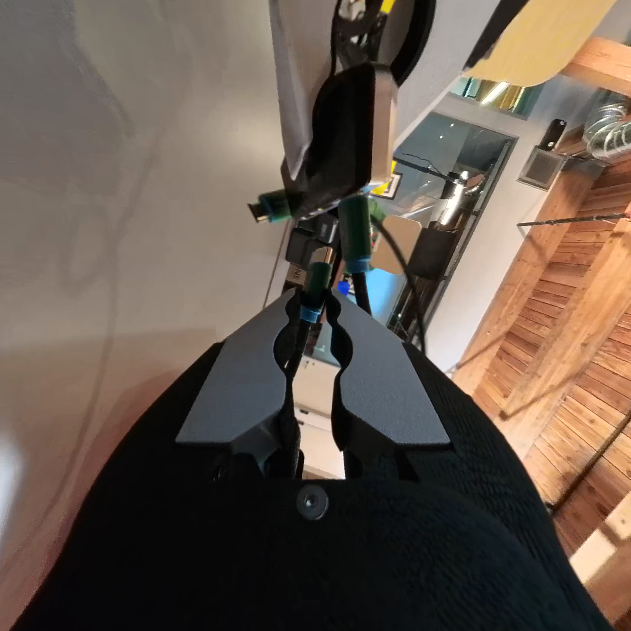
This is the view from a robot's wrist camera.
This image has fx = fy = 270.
How much more remote from the camera is the small grey vent grille at pixel 541,168 than the surface at 364,279? Report lengths in m.
That's about 3.194m.
Between the silver ventilation duct at pixel 613,132 and the surface at 504,349, what's the distance? Report lengths in m.
About 2.542m, straight-line.
The silver ventilation duct at pixel 613,132 and the surface at 16,318: which is further from the camera?
The silver ventilation duct at pixel 613,132 sits farther back.
Has the surface at 269,39 got more than 0.1m of space between it and the camera? Return a boolean.
true
What's the camera's distance to the surface at 164,457? Report lengths in m.
Around 0.061m.
What's the camera depth reading for the surface at 46,566? Report lengths in m.
Maybe 0.184m.
Which has the lower depth value, the surface at 504,349 or the surface at 56,58?
That would be the surface at 56,58.
how far between the surface at 46,566 and the small grey vent grille at pixel 541,168
Report lengths in m.
Approximately 4.736m.
